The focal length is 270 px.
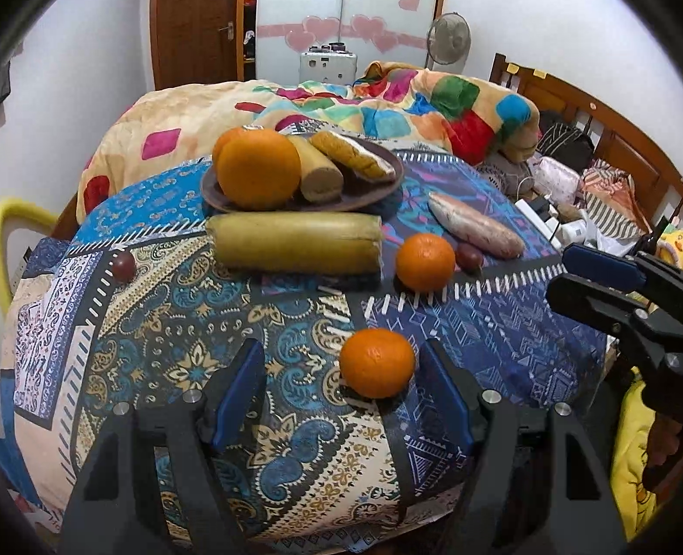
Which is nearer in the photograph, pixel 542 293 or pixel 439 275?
pixel 439 275

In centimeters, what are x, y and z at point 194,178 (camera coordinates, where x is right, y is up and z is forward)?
(-16.4, 11.0, 25.1)

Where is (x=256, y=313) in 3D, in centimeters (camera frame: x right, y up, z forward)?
(-4.8, -2.0, 14.6)

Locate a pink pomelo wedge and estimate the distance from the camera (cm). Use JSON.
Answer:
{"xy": [472, 230], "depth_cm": 19.1}

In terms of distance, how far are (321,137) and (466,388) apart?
229 mm

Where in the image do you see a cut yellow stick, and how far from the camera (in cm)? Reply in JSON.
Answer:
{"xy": [318, 172], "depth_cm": 19.1}

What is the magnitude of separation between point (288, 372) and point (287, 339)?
19 millimetres

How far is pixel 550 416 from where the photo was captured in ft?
0.18

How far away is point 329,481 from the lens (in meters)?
0.09

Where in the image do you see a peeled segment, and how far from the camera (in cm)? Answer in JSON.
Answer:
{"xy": [351, 154], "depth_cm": 20.1}

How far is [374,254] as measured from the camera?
0.485ft

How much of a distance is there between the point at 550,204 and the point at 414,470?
759mm

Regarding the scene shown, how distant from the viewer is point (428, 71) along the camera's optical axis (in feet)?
2.10

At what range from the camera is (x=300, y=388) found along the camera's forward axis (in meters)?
0.12

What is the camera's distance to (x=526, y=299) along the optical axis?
16.2cm

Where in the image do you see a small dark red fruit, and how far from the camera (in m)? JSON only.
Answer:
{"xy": [469, 257], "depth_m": 0.175}

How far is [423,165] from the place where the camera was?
293mm

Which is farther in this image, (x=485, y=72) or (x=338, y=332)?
(x=485, y=72)

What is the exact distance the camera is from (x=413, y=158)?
0.30 m

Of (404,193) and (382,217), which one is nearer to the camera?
(382,217)

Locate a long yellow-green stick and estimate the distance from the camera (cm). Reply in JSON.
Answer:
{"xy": [294, 243], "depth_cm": 14.7}

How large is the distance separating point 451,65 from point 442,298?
2060 millimetres
